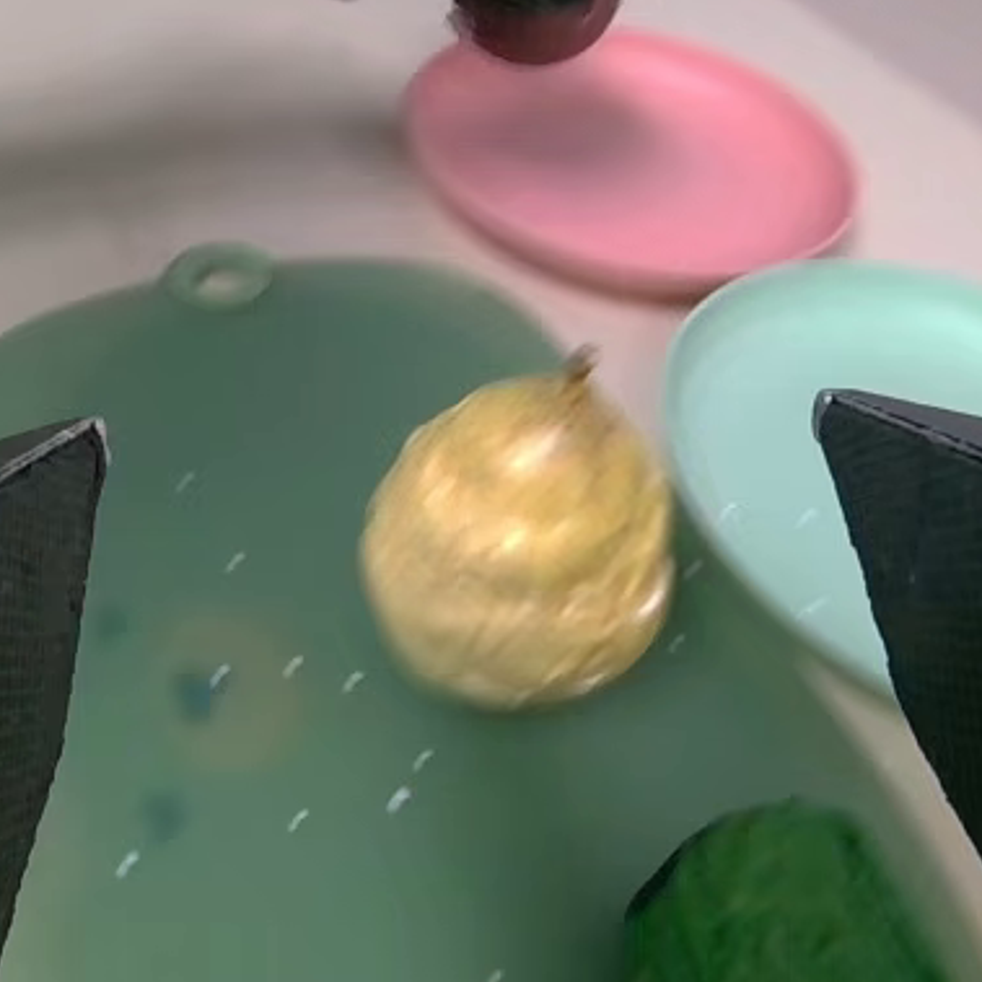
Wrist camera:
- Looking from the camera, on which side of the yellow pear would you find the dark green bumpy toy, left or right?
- right
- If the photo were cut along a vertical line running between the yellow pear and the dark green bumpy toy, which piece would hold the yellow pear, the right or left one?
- left
